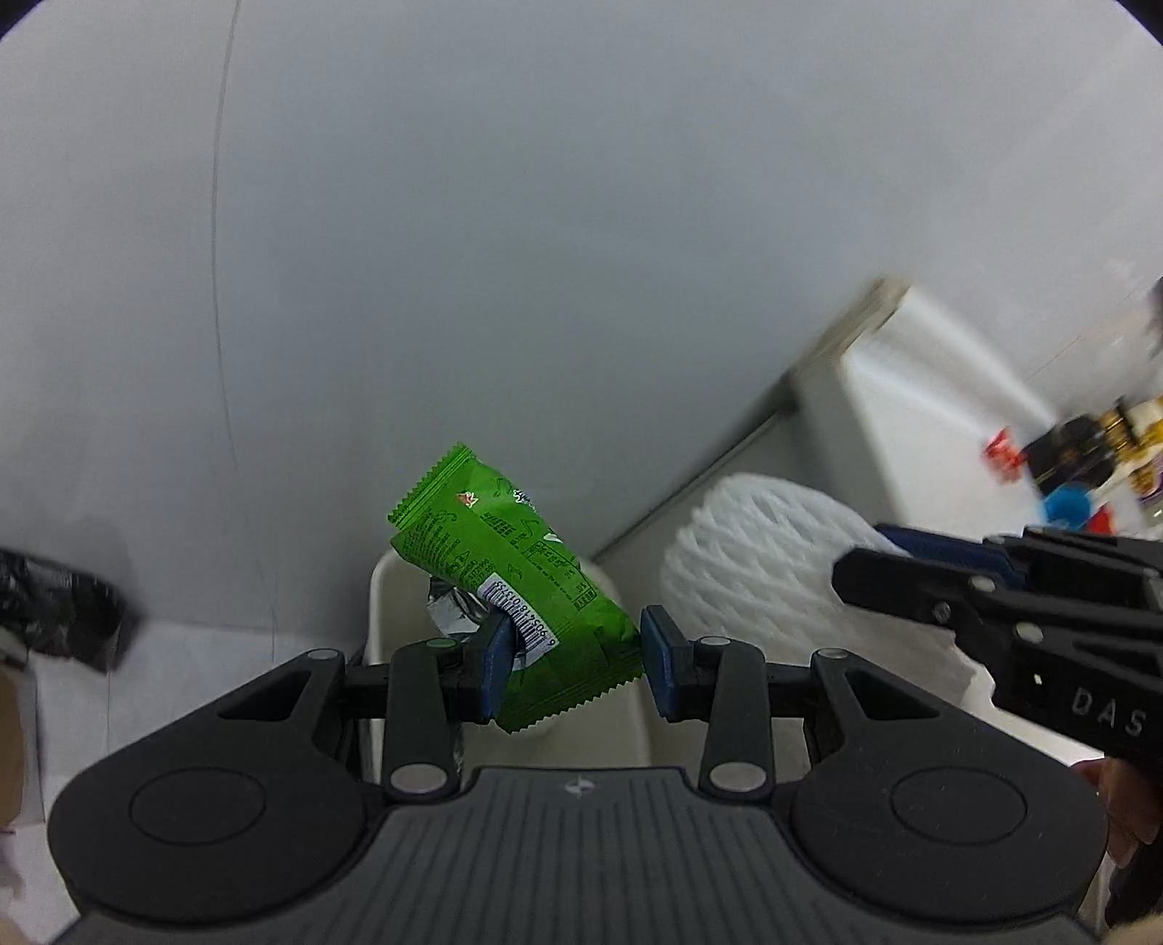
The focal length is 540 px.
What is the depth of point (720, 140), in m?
0.156
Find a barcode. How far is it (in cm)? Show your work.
Pixel: (498, 592)
Opposite edges: (484, 581), (539, 658)
Span in the image = √((539 - 484)² + (658 - 581)²) = 95 px
Physical span ≈ 2.3 cm
Distance from the camera = focal length · physical span / span in the image = 540 · 2.3 / 95 = 13.1 cm
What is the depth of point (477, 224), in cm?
17.6
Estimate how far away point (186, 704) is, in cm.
55.2
